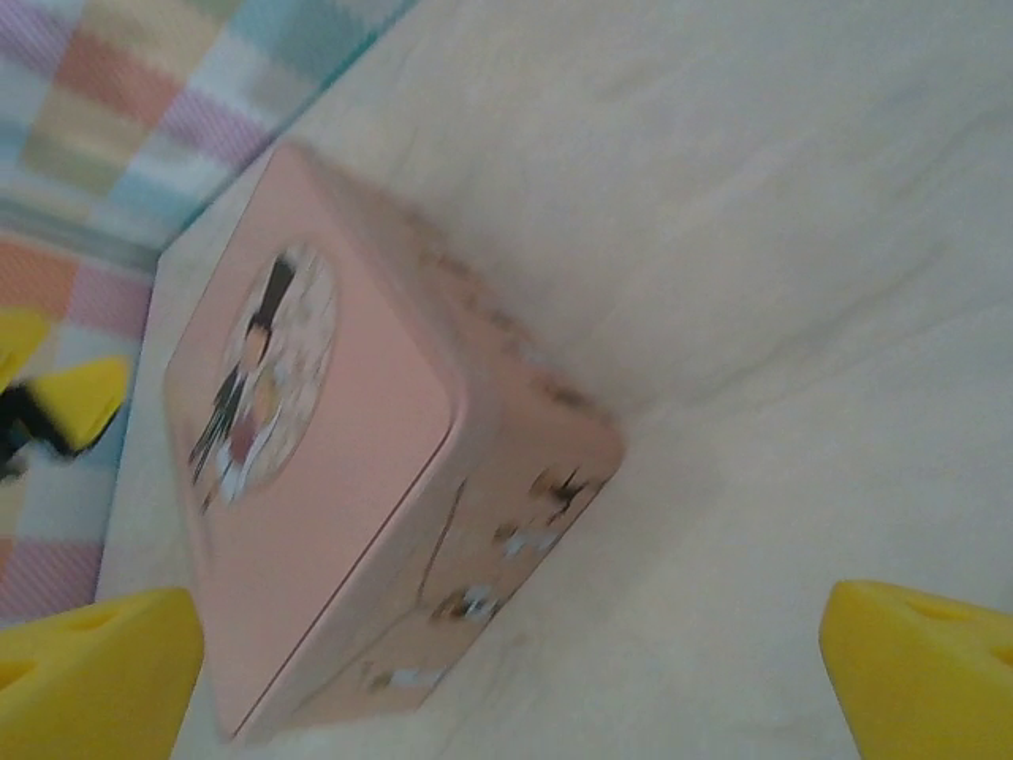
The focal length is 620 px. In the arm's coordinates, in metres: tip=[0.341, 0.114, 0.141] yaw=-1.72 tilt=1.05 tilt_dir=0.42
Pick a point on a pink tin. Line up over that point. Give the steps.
Pink tin: at (388, 458)
Spot straight below the gripper: (810, 614)
Error right in the image ≈ -0.090 m
Error up in the image ≈ 0.048 m
Image right, in the arm's axes = (cos(yaw), sin(yaw)) = (cos(-1.72), sin(-1.72)) = (-0.149, -0.989)
Image up, in the arm's axes = (-sin(yaw), cos(yaw)) = (0.989, -0.149)
Move = error right × image right + error up × image up = -0.090 × (-0.149, -0.989) + 0.048 × (0.989, -0.149) = (0.061, 0.082) m
Goal = tip + move = (0.341, 0.114) + (0.061, 0.082) = (0.402, 0.196) m
Length of the move = √(0.061² + 0.082²) = 0.102 m
Lined up before moving (within 0.02 m)? 0.102 ≥ 0.02, so no
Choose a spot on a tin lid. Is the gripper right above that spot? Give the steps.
Tin lid: at (322, 388)
Spot straight below the gripper: (810, 614)
Error right in the image ≈ -0.135 m
Error up in the image ≈ 0.083 m
Image right, in the arm's axes = (cos(yaw), sin(yaw)) = (cos(-1.72), sin(-1.72)) = (-0.149, -0.989)
Image up, in the arm's axes = (-sin(yaw), cos(yaw)) = (0.989, -0.149)
Move = error right × image right + error up × image up = -0.135 × (-0.149, -0.989) + 0.083 × (0.989, -0.149) = (0.102, 0.121) m
Goal = tip + move = (0.341, 0.114) + (0.102, 0.121) = (0.443, 0.235) m
Length of the move = √(0.102² + 0.121²) = 0.158 m
Lined up (within 0.02 m)? 0.158 ≥ 0.02, so no
